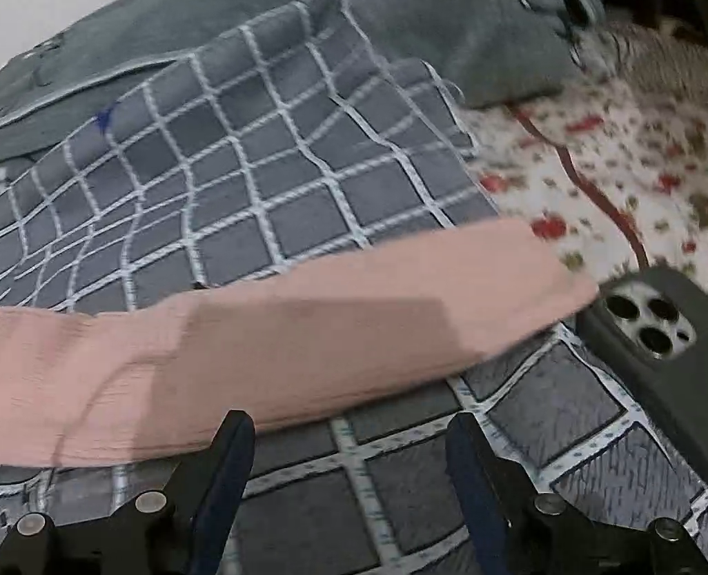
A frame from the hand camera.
measured distance the bed near (653, 168) to point (100, 249) (m): 0.374
measured distance point (535, 317) to point (141, 99) (m): 0.300
measured distance point (300, 240) to point (266, 81) (m): 0.149
measured distance point (16, 184) to point (94, 375) (m): 0.261
